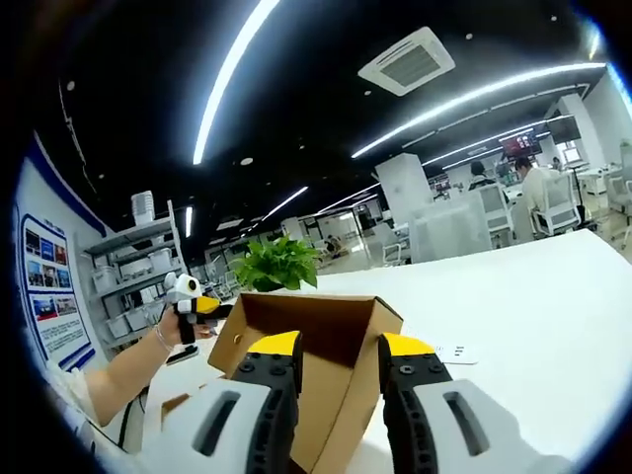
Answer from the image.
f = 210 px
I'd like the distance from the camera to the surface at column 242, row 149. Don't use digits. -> two hundred seventy-one centimetres
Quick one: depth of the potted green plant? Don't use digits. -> seventy-three centimetres
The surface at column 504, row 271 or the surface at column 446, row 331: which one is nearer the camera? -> the surface at column 446, row 331
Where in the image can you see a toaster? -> not in this picture
